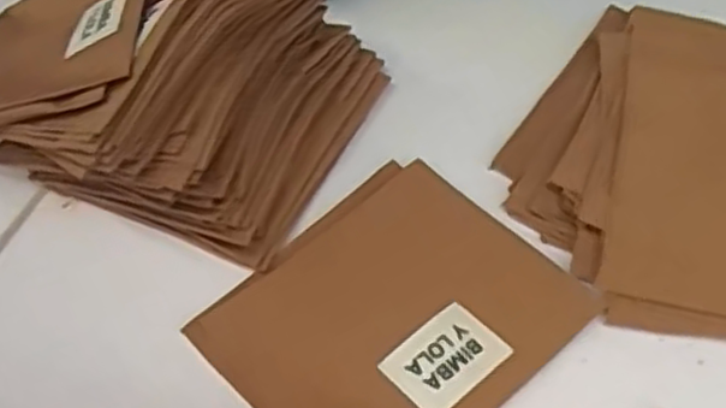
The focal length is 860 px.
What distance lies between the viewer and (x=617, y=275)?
0.48 m

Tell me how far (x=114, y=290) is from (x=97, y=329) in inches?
1.01

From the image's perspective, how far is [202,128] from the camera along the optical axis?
0.47 metres

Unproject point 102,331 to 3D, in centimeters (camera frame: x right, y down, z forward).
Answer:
(-14.6, 7.2, 46.8)

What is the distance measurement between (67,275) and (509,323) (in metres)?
0.25

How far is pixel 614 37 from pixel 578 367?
23.5 cm

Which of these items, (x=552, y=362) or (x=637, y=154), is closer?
(x=552, y=362)

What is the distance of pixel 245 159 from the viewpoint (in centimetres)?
48.9

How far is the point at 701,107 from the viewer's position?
0.53 metres

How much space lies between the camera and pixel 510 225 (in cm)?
51.4

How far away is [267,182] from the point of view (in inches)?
19.57

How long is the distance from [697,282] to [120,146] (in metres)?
0.31

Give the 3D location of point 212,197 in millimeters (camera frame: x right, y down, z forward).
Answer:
(-84, -3, 467)

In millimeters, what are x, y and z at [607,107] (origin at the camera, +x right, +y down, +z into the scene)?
(145, -58, 538)

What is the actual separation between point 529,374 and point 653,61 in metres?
0.23

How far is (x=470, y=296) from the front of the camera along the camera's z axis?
0.48 meters

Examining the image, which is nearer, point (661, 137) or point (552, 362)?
point (552, 362)

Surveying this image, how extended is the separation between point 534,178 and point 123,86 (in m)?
0.24

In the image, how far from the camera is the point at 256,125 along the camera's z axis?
0.50 m

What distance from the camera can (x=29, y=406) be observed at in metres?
0.44
